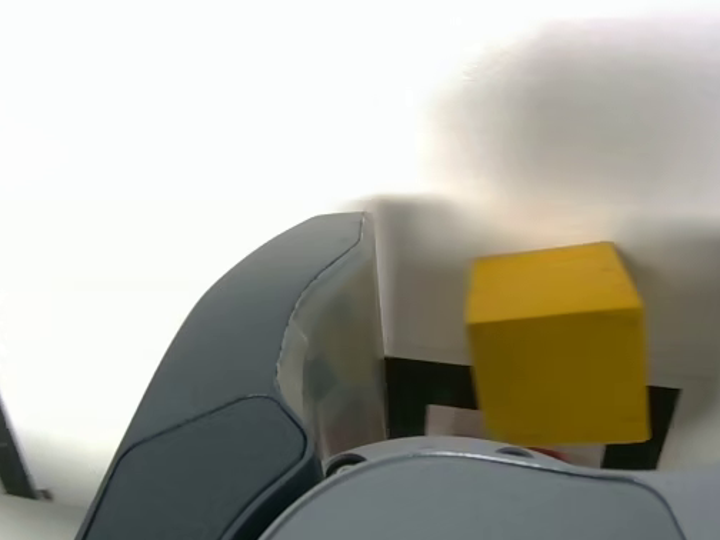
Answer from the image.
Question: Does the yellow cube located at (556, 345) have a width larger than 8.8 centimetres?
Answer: no

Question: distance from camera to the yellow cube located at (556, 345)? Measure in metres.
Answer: 0.135 metres

